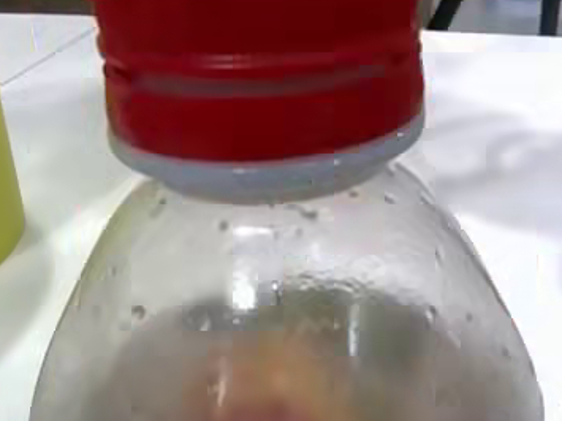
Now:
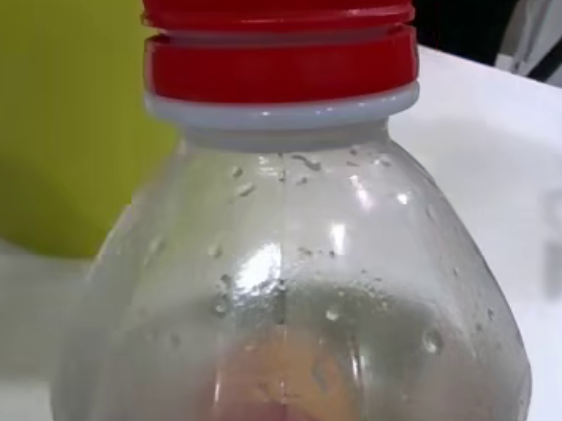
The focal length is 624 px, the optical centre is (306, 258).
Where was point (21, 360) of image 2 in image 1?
out of view
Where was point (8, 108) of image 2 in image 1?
out of view
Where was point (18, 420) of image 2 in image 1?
out of view
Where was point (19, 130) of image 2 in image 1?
out of view
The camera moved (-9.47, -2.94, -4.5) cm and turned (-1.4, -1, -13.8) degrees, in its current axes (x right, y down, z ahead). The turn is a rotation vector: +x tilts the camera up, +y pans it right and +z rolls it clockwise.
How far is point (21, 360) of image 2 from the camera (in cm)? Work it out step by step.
In image 1: out of view, so can't triangulate
Estimated depth ≈ 30.8 cm
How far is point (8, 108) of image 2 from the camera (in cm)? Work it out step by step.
In image 1: out of view, so can't triangulate
Estimated depth ≈ 30.3 cm
